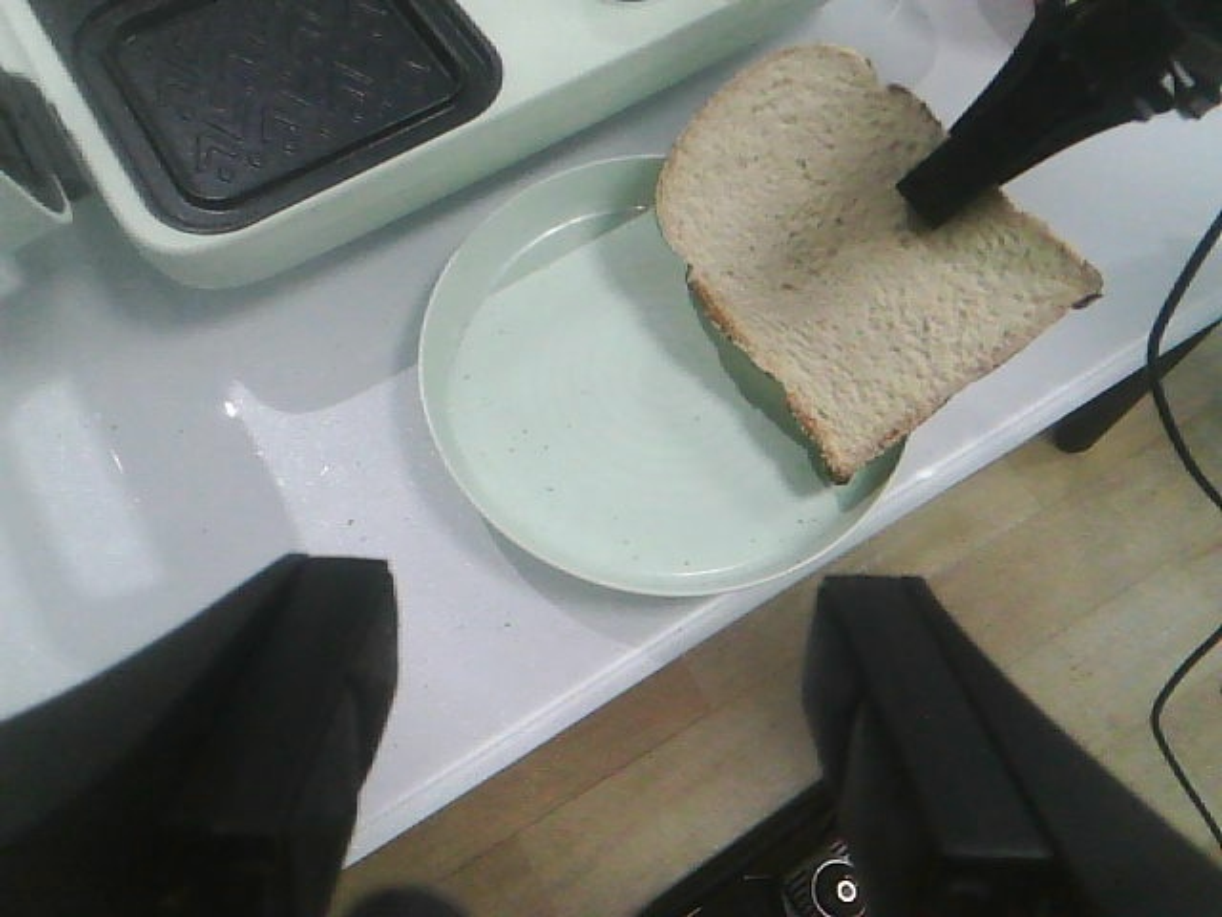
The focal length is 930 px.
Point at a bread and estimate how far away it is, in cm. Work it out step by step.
Location: (871, 310)
Edge pixels: (737, 76), (969, 381)
Apparent span = sqrt((969 - 737)^2 + (381 - 76)^2) = 383 px
Real span: about 13.4 cm
Distance from the camera = focal length * real span / apparent span = 930 * 13.4 / 383 = 32.5 cm
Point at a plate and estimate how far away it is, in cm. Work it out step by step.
Location: (608, 430)
Edge pixels: (480, 225), (771, 577)
Apparent span = sqrt((771 - 480)^2 + (577 - 225)^2) = 457 px
Real span: about 17.3 cm
Distance from the camera = focal length * real span / apparent span = 930 * 17.3 / 457 = 35.2 cm
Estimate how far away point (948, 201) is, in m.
0.296
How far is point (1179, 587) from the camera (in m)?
1.177
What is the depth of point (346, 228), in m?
0.347
